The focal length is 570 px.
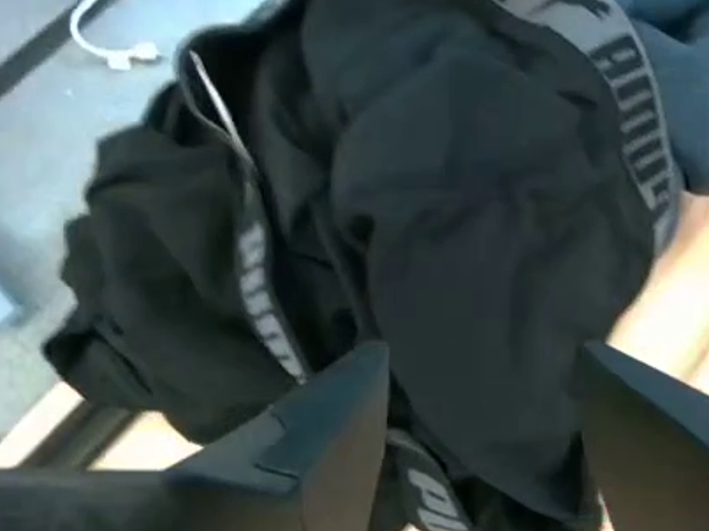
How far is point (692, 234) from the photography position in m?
0.286

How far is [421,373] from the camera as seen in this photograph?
18.2 centimetres

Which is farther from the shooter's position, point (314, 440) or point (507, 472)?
point (507, 472)

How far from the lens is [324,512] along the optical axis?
6.6 cm

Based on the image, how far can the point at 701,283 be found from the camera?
27.7 cm

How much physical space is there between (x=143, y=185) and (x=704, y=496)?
24.6 cm

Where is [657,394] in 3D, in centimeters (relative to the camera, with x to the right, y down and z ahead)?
(4.2, 1.8, 7.4)

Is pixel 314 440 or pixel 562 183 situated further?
pixel 562 183

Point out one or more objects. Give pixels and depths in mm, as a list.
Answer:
- black garment (470, 305): 179 mm

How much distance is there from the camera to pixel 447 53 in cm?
19.6

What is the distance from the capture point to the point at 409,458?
0.216 meters

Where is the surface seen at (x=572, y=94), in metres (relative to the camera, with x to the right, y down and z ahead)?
(0.079, -0.062, 0.199)

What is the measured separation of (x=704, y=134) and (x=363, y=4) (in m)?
0.147

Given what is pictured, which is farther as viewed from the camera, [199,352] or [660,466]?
[199,352]

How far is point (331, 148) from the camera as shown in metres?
0.190

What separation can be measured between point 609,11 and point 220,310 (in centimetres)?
19.6

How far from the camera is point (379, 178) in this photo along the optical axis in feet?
0.560

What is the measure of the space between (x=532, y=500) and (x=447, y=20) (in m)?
0.177
